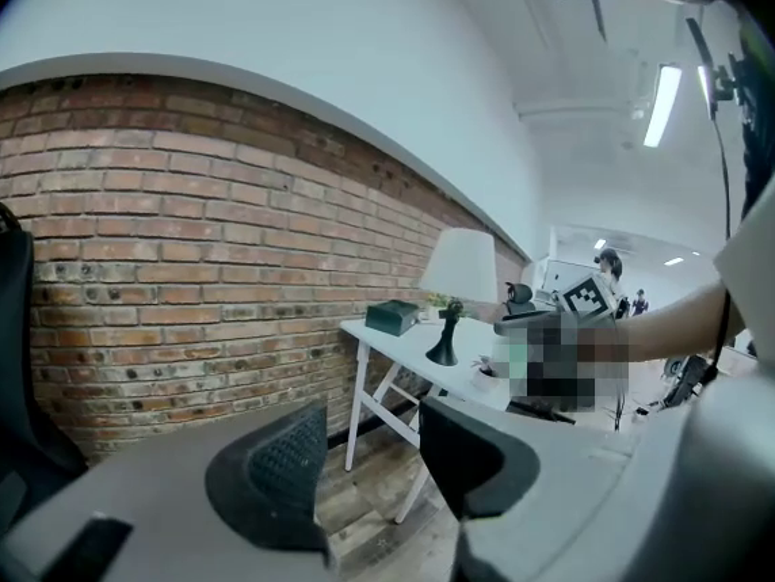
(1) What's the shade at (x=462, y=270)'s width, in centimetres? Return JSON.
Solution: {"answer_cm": 16.6}
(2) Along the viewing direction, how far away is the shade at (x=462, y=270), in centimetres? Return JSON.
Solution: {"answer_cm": 47.0}
